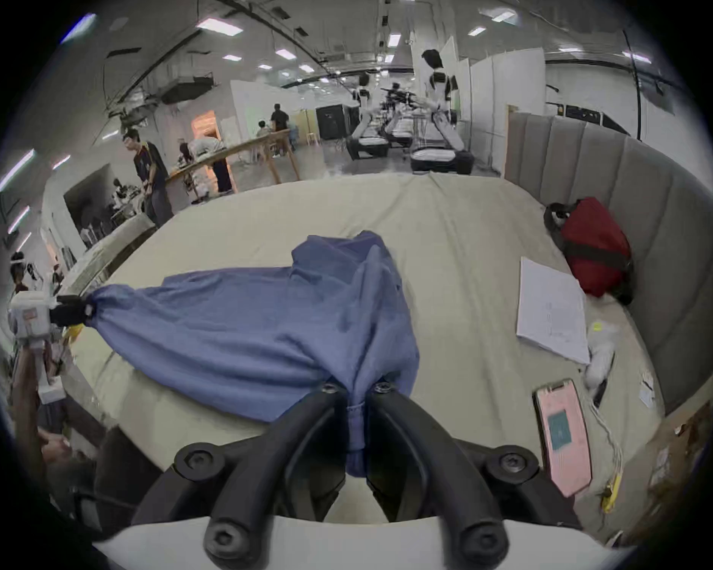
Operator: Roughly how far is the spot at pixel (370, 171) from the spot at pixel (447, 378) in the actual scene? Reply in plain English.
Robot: About 2.94 m apart.
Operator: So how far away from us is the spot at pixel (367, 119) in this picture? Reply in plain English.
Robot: Its depth is about 2.86 m.
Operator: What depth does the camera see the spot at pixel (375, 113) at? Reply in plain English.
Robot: Roughly 2.85 m from the viewpoint.
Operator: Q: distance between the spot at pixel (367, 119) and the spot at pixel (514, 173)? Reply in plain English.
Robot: Looks like 3.17 m.
